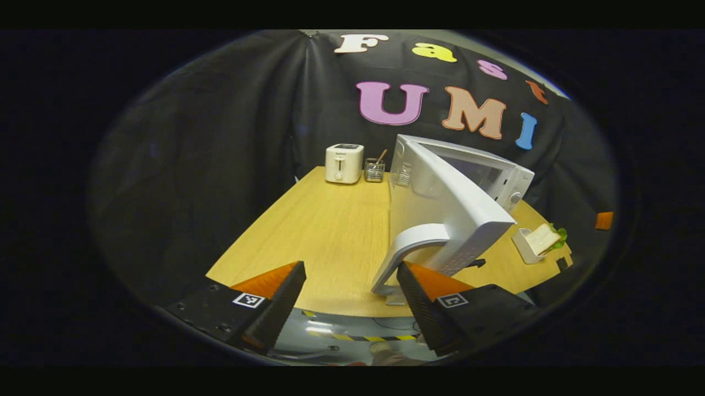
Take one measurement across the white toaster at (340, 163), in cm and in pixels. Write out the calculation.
True span ≈ 12.9 cm
Edge pixels: (325, 163), (362, 163)
Span in the image = 362 - 325 = 37 px
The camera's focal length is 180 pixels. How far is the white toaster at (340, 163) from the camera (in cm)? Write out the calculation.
Depth = focal length * true span / span in the image = 180 * 12.9 / 37 = 62.8 cm
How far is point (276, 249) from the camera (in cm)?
30.3
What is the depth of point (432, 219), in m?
0.158
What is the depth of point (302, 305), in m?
0.204
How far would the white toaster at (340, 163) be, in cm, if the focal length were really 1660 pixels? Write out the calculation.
Depth = focal length * true span / span in the image = 1660 * 12.9 / 37 = 578.8 cm
